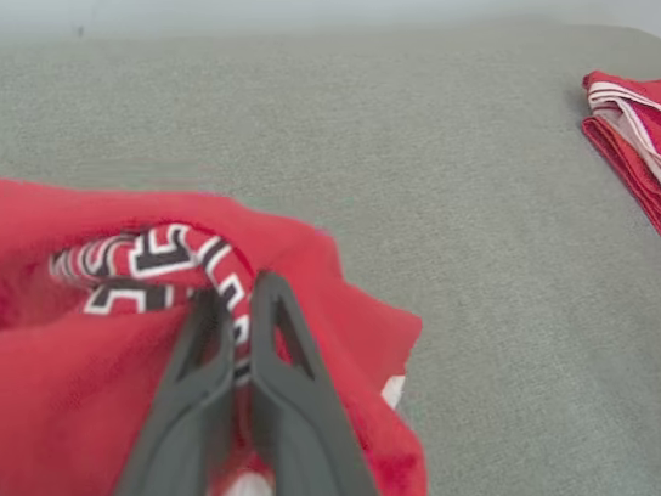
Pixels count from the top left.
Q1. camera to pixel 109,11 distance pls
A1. 0.495 m.

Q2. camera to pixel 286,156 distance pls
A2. 0.386 m.

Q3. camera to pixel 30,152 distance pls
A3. 0.319 m.

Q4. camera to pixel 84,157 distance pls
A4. 0.330 m.

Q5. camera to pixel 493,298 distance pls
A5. 0.392 m.

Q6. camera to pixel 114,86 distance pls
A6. 0.371 m.

